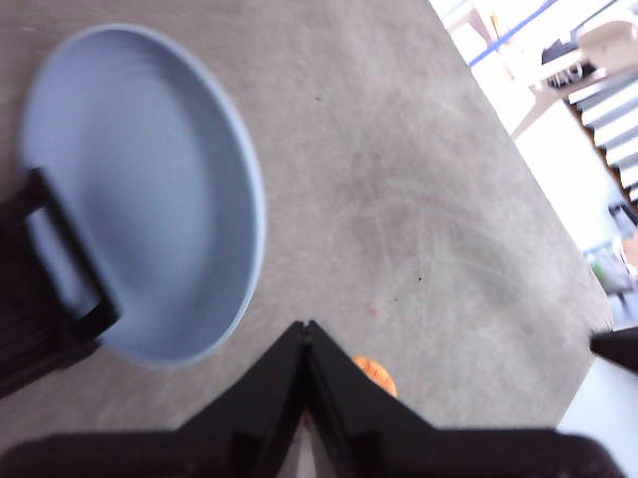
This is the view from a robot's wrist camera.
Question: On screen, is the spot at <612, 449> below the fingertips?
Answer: yes

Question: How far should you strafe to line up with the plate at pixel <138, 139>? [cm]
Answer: 11 left

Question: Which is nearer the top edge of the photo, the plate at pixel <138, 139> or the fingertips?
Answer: the plate at pixel <138, 139>

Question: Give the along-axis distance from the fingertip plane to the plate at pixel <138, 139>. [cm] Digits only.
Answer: 22

